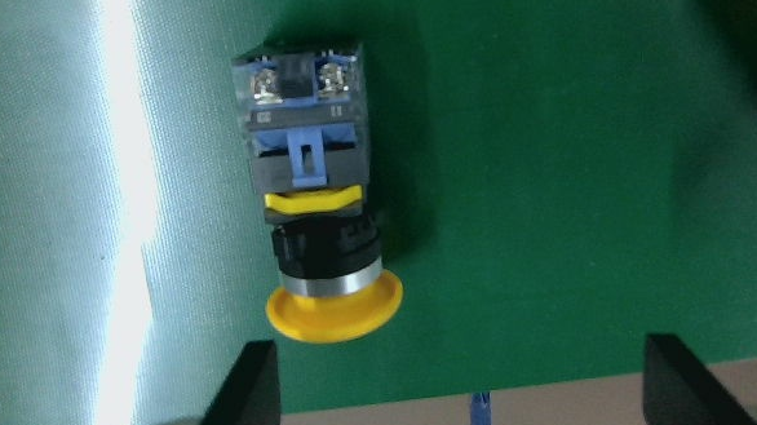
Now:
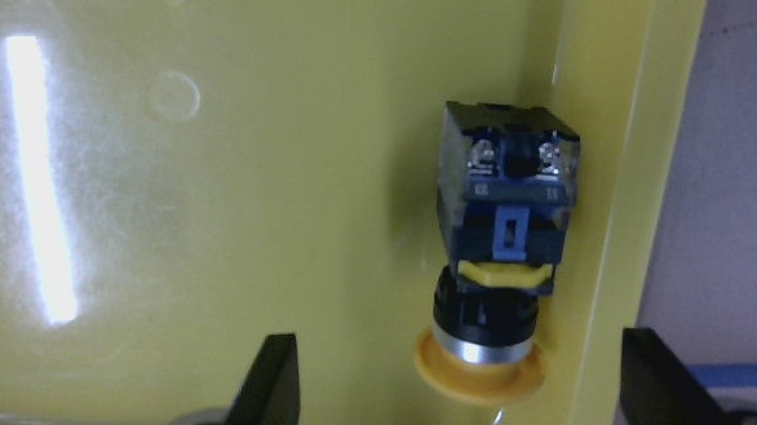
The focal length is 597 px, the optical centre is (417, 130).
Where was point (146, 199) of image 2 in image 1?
out of view
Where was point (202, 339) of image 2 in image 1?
out of view
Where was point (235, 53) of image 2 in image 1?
out of view
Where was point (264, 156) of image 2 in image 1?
out of view
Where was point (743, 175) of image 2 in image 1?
out of view
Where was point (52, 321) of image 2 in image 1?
out of view
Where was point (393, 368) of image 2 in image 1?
out of view
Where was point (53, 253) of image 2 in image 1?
out of view
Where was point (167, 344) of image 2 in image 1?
out of view
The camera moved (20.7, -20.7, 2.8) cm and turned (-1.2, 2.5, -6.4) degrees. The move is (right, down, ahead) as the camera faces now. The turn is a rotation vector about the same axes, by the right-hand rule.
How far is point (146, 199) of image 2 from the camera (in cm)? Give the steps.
Same point in image 1: out of view, so can't triangulate
Depth ≈ 17.7 cm
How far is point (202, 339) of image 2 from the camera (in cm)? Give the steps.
Same point in image 1: out of view, so can't triangulate
Depth ≈ 19.1 cm
